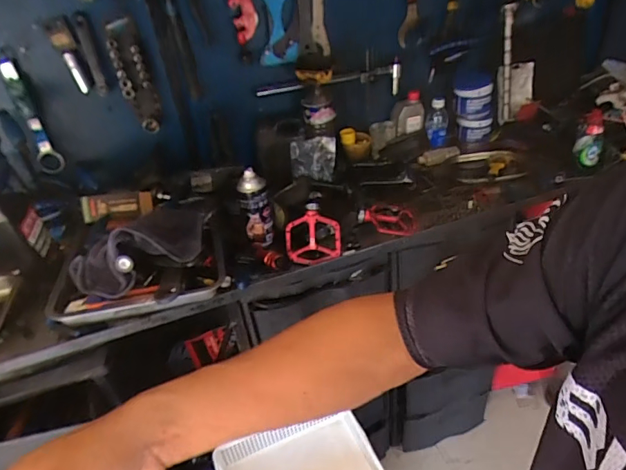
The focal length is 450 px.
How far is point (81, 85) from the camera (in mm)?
968

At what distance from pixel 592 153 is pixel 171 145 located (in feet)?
3.29

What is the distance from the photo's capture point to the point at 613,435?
0.22 m

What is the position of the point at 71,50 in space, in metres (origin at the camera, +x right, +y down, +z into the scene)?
(-0.504, -0.385, 0.932)

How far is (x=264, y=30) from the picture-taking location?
105.4 cm

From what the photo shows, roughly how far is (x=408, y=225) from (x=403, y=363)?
0.60 meters

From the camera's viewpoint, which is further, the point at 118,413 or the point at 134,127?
the point at 134,127

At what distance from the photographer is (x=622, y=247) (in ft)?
0.74

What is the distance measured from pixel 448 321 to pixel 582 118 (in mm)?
1044

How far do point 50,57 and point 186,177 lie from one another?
1.232 ft

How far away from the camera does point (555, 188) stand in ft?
3.38

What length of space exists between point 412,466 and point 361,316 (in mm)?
1226

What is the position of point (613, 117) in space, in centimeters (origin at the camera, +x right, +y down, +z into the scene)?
(77.6, -30.4, 115.3)

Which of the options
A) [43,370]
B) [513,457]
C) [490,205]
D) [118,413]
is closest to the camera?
[118,413]

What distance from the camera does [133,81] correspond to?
985mm

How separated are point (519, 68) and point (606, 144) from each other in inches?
13.48

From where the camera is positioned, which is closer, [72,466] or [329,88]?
[72,466]

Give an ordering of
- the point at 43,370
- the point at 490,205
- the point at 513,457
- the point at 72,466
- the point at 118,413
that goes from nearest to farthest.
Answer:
the point at 72,466, the point at 118,413, the point at 43,370, the point at 490,205, the point at 513,457

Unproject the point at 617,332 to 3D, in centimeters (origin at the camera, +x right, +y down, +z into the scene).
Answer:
(15.1, 4.8, 22.2)

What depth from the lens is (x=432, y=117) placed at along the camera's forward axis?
1.22m

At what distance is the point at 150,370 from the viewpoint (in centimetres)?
144.3

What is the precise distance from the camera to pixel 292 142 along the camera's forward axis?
1.11 metres

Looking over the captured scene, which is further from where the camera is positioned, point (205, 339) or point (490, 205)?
point (205, 339)
